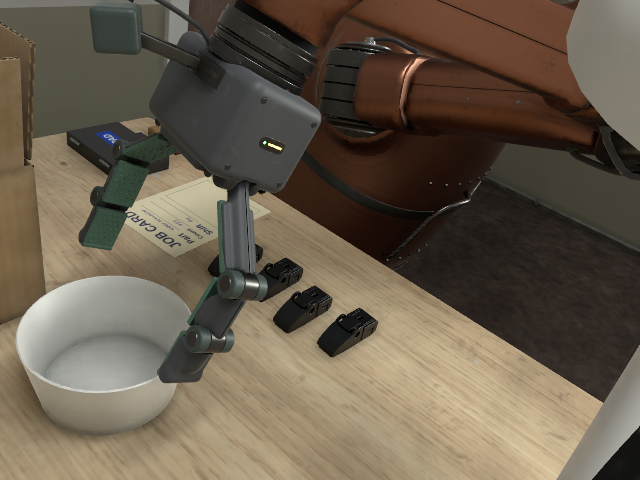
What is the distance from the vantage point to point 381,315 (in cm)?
54.8

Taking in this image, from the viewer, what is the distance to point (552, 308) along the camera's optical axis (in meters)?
2.178

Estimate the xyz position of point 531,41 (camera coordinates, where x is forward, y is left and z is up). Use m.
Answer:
(0.403, -0.152, 0.142)

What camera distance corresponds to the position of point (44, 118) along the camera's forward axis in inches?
40.36

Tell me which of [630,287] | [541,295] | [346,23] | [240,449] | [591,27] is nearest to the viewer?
[591,27]

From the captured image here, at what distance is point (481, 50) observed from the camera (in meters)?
0.401

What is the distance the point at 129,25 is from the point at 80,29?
0.814 meters

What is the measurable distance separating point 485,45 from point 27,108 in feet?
1.050

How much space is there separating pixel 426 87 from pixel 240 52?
36.9 cm

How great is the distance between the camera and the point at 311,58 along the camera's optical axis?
1.082 ft

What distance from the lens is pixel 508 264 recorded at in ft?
7.829

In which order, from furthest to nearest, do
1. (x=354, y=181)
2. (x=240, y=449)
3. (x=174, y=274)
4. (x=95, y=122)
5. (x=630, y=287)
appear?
(x=630, y=287), (x=95, y=122), (x=354, y=181), (x=174, y=274), (x=240, y=449)

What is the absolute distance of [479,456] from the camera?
430 mm

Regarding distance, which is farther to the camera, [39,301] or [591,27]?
[39,301]

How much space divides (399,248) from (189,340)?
67.0 cm

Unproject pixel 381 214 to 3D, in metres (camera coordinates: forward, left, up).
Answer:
(0.915, -0.100, 0.041)

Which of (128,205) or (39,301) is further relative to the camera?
(128,205)

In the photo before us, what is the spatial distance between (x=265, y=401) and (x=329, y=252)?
223 mm

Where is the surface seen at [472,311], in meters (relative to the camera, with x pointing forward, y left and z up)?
(2.062, -0.559, -0.262)

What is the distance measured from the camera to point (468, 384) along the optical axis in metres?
0.492

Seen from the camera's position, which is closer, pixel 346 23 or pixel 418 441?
pixel 418 441

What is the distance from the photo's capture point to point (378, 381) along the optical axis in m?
0.475

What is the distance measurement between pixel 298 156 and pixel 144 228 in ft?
0.994
